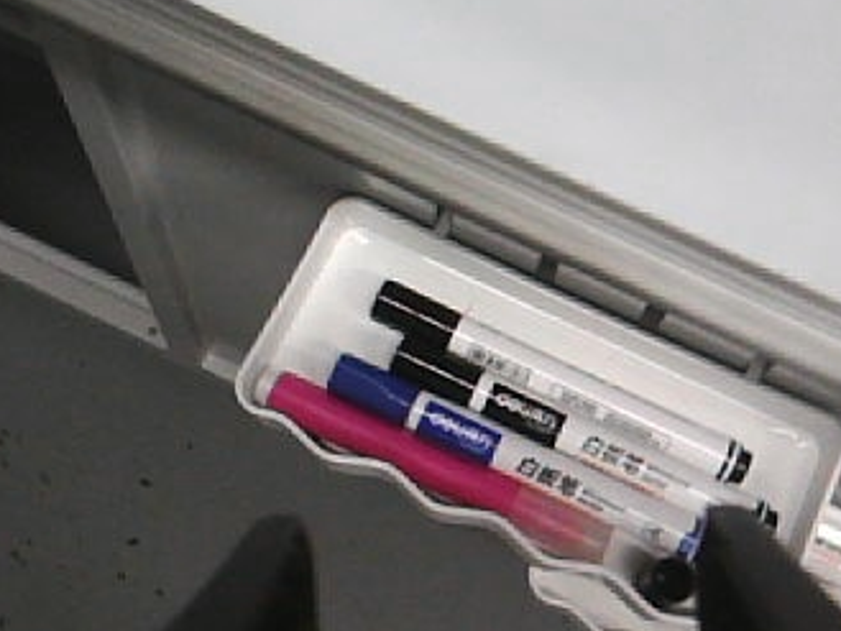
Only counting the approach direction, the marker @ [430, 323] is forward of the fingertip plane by 0.31 m.
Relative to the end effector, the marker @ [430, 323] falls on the left.
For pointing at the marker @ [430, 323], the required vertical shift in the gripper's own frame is down.
